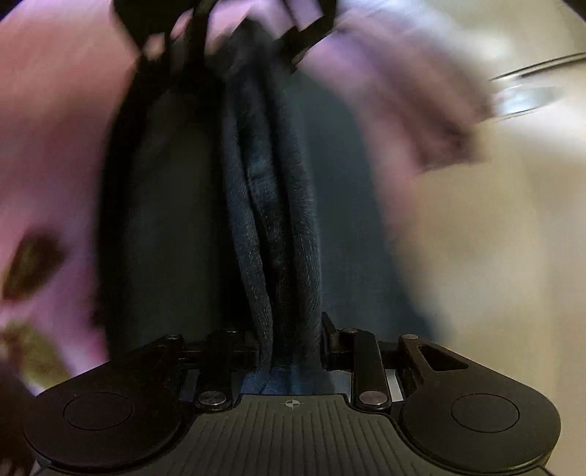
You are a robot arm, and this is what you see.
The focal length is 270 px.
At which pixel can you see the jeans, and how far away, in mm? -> x=271, y=219, 110 mm
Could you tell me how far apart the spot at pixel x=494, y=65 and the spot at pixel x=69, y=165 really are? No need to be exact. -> 847 mm
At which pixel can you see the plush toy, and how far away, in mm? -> I'd need a view that shows the plush toy, and this one doesn't.
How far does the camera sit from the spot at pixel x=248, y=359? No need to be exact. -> 88 mm
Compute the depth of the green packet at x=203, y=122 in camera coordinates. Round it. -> The camera can't see the green packet from here.
